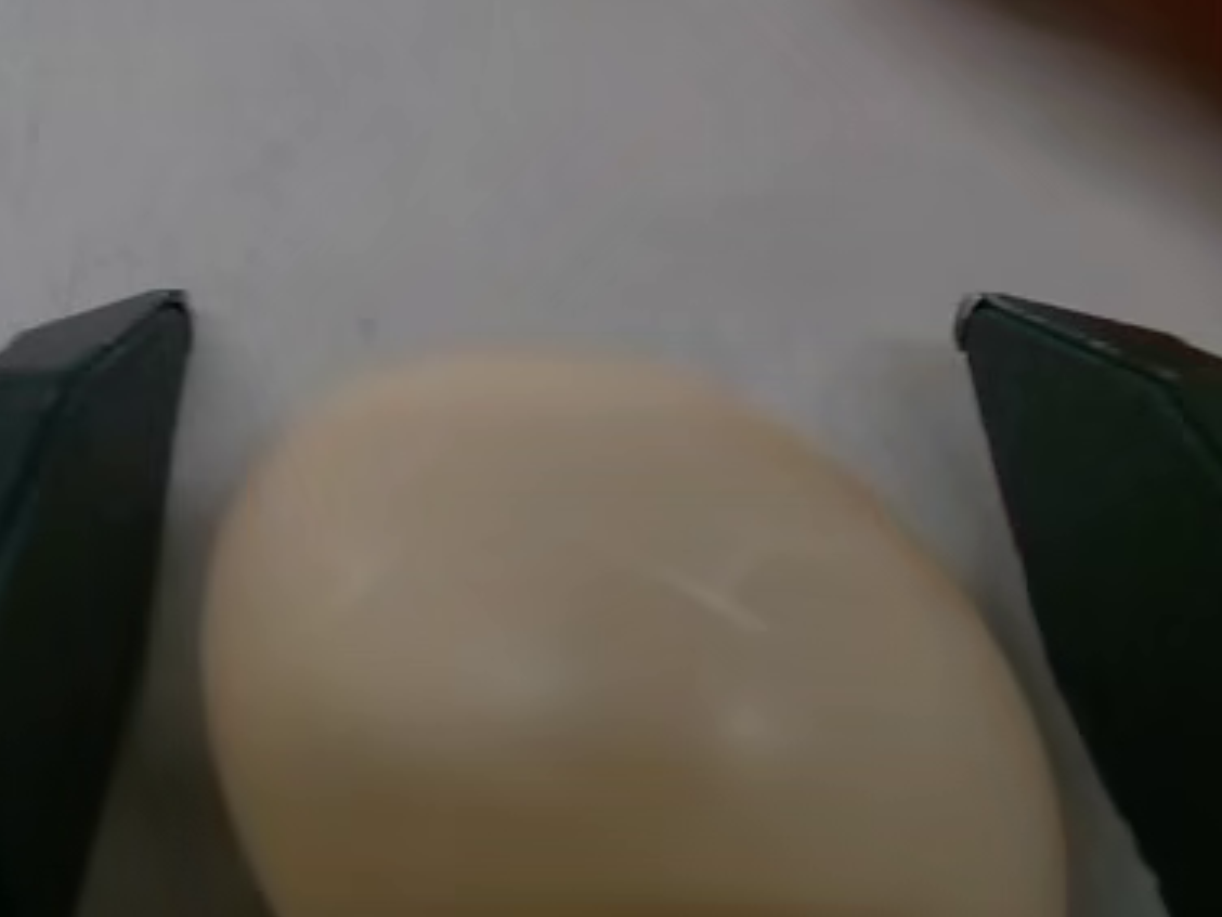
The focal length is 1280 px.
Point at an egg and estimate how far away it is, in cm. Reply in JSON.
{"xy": [628, 687], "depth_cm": 6.7}
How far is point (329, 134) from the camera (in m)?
0.115
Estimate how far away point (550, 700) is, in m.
0.066
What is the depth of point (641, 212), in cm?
11.4
